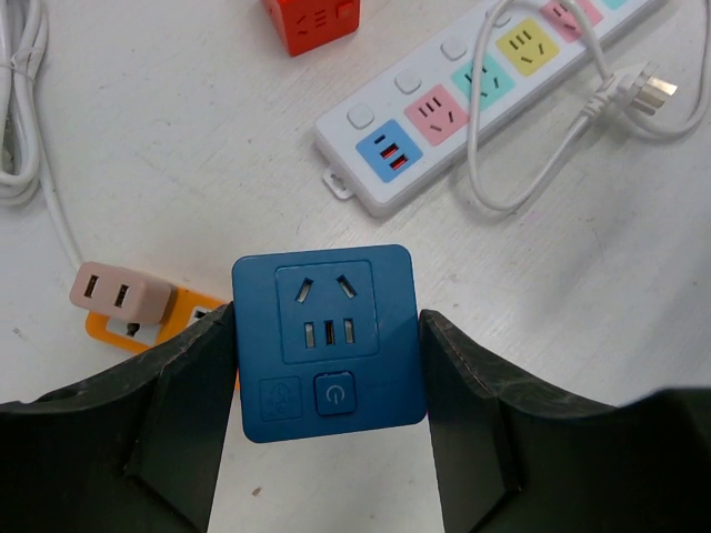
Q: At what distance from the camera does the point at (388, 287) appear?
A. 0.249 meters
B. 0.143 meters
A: B
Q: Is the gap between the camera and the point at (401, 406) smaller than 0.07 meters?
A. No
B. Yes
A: A
